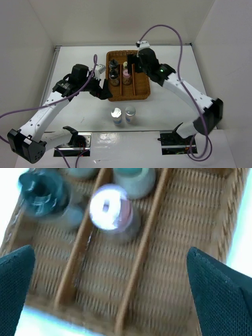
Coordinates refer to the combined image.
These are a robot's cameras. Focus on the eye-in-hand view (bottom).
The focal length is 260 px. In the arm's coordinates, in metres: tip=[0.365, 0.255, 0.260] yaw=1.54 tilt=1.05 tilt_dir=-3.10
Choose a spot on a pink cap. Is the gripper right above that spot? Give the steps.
Pink cap: pixel (111, 207)
Where the gripper would land: (135, 259)
Gap right in the picture ≈ -0.022 m
Gap up in the picture ≈ 0.056 m
Picture right, in the arm's axes = (cos(yaw), sin(yaw)) = (cos(1.54), sin(1.54)) = (0.031, 1.000)
Picture up, in the arm's axes = (-sin(yaw), cos(yaw)) = (-1.000, 0.031)
Move = gap right · picture right + gap up · picture up = -0.022 · (0.031, 1.000) + 0.056 · (-1.000, 0.031) = (-0.057, -0.020) m
Goal = tip + move = (0.365, 0.255) + (-0.057, -0.020) = (0.308, 0.235) m
Distance to move = √((-0.057)² + (-0.020)²) = 0.060 m
Lined up (within 0.02 m)? 0.060 ≥ 0.02, so no
